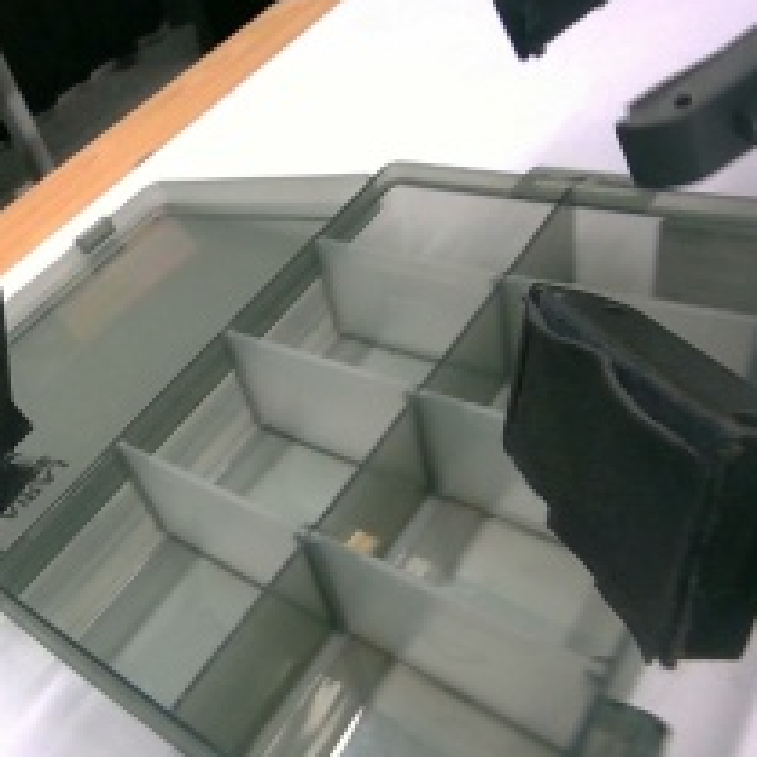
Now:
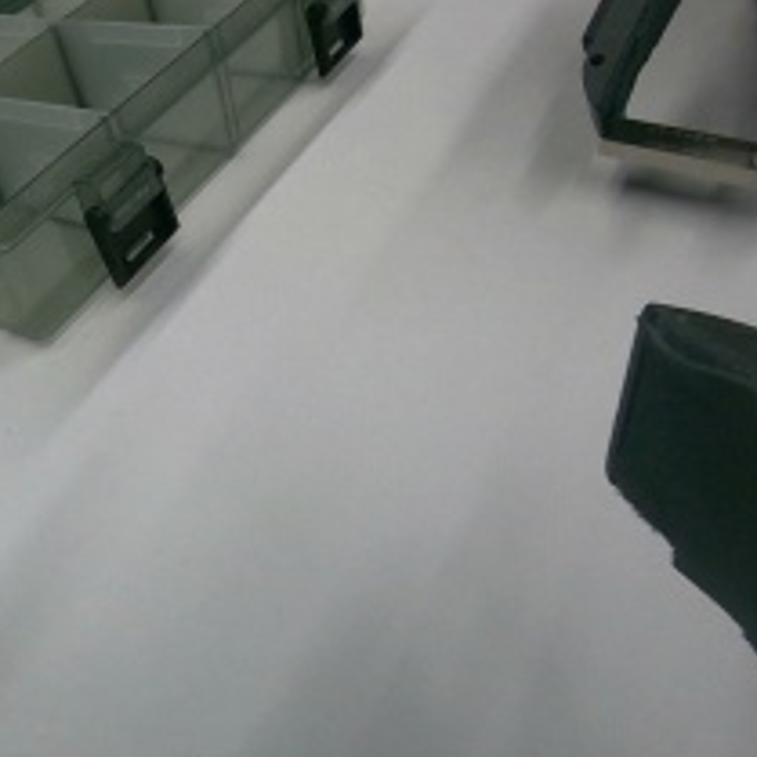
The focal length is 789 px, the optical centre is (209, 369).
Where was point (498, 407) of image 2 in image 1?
out of view
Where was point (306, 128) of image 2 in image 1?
out of view
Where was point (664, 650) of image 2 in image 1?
out of view
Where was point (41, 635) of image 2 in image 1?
out of view
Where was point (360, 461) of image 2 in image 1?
out of view
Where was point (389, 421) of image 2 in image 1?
out of view
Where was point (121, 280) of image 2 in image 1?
out of view
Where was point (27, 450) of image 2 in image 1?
out of view
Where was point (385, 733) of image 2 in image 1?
out of view
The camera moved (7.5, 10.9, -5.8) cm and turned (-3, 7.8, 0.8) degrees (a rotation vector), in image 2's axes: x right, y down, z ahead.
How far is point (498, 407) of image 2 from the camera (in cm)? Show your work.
In image 1: out of view, so can't triangulate
Depth by eye ≈ 16.7 cm
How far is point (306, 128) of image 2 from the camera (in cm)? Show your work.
In image 1: out of view, so can't triangulate
Depth by eye ≈ 26.0 cm
